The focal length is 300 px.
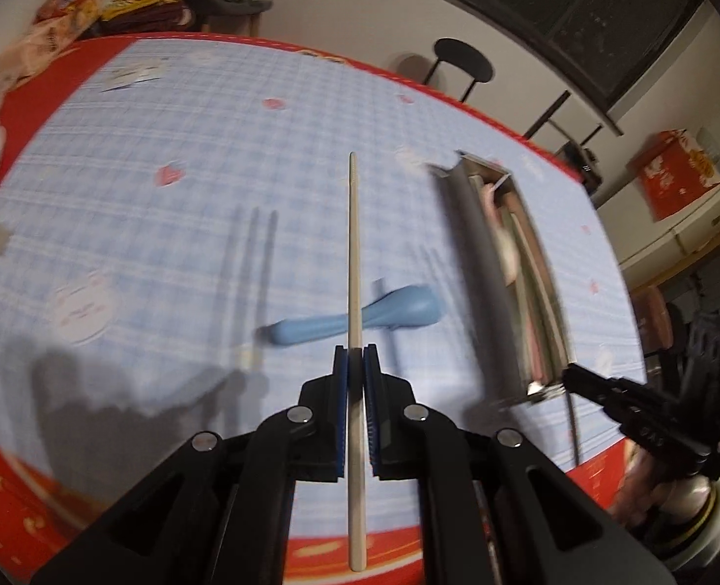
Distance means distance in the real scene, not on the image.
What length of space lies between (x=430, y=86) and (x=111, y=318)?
1388 millimetres

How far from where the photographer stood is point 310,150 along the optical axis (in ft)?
0.945

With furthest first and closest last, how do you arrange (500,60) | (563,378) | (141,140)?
1. (500,60)
2. (141,140)
3. (563,378)

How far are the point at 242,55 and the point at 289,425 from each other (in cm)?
49.9

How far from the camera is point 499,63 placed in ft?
3.068

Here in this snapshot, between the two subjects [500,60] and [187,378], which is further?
[500,60]

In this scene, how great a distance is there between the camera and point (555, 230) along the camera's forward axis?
425 mm

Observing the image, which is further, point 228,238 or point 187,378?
point 228,238

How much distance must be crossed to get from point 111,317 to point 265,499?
191 millimetres

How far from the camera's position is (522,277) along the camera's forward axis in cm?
31.7

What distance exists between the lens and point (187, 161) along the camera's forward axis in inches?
9.04

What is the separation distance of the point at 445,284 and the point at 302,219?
0.143 meters

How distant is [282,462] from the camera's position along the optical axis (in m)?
0.061

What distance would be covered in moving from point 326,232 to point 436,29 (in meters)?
1.192

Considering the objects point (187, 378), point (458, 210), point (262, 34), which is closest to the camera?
point (187, 378)

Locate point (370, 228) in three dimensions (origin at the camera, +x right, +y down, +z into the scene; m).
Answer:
(0.010, -0.059, 0.273)

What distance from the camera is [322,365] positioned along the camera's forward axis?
0.208 meters

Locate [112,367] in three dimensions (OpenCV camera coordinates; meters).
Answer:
(-0.165, 0.053, 0.148)

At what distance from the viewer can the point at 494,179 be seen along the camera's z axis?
0.360 m

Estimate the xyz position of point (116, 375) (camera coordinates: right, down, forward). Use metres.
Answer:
(-0.162, 0.057, 0.148)

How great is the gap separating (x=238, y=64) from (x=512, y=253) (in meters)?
0.442

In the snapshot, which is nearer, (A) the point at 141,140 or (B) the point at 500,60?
(A) the point at 141,140

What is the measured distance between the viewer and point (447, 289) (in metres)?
0.278
